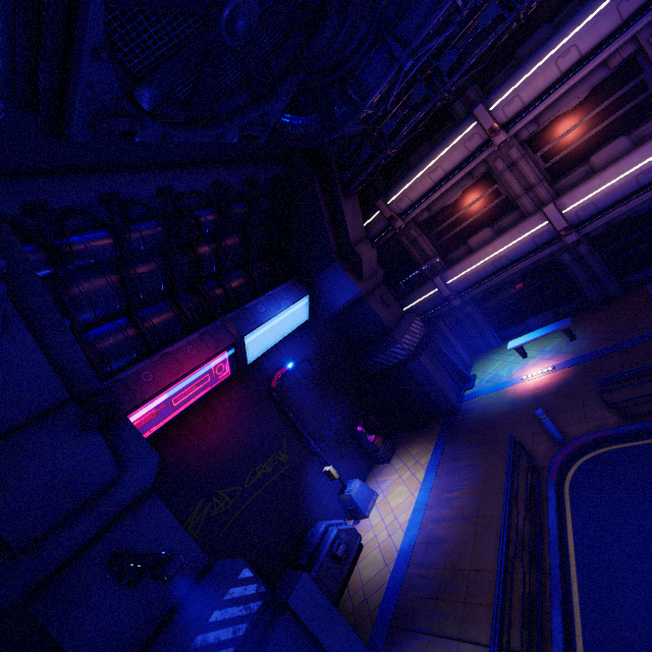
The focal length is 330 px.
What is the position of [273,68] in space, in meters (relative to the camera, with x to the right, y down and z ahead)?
(-1.22, -5.96, 7.55)

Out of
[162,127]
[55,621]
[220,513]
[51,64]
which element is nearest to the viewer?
[51,64]

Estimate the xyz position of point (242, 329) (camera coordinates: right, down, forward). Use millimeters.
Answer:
(-3042, 131, 11945)

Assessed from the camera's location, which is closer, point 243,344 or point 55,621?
point 55,621

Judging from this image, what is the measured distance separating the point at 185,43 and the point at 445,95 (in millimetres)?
8773

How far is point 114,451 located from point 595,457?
10931 mm

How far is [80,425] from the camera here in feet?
18.1

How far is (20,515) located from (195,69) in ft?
26.8

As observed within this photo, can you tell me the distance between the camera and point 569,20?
405 inches

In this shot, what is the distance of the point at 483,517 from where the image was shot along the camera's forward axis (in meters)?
8.54

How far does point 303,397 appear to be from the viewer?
1370 centimetres

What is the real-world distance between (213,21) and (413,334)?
12.8m

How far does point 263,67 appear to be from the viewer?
6875 millimetres

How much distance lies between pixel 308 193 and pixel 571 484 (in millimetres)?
12695

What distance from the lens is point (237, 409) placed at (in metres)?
11.6

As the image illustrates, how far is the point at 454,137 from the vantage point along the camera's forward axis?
12961 mm

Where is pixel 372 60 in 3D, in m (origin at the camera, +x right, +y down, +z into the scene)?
(1.06, -6.05, 7.44)

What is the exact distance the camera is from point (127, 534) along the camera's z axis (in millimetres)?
5984

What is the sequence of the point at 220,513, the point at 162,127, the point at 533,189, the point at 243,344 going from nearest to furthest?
the point at 162,127
the point at 220,513
the point at 243,344
the point at 533,189

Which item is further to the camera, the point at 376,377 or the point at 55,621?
the point at 376,377

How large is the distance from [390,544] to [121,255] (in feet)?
36.8

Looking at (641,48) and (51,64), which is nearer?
(51,64)

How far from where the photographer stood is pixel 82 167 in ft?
24.0
